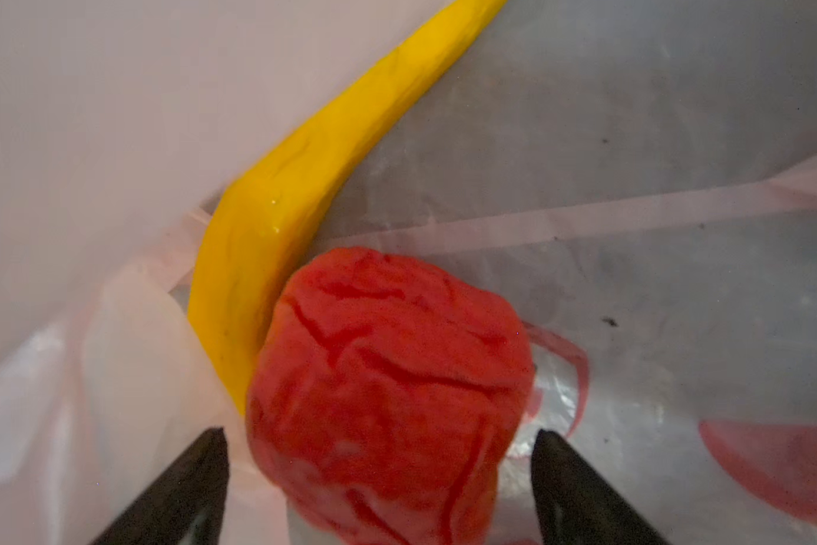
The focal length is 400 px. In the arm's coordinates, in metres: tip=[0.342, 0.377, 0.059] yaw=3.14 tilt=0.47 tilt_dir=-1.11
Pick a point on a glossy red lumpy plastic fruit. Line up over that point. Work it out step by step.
Glossy red lumpy plastic fruit: pixel (392, 382)
Going straight down, the gripper lands at: (378, 447)
Error right in the picture ~ 0.006 m
Error up in the picture ~ 0.022 m
Picture right, in the arm's axes = (cos(yaw), sin(yaw)) = (cos(3.14), sin(3.14)) = (-1.000, 0.002)
Picture up, in the arm's axes = (-sin(yaw), cos(yaw)) = (-0.002, -1.000)
Move = error right * picture right + error up * picture up = 0.006 * (-1.000, 0.002) + 0.022 * (-0.002, -1.000) = (-0.006, -0.022) m
Goal = tip + move = (0.342, 0.377) + (-0.006, -0.022) = (0.336, 0.355) m
Distance to move = sqrt((-0.006)**2 + (-0.022)**2) = 0.023 m
Lined up to begin with (within 0.02 m)? 0.023 >= 0.02, so no
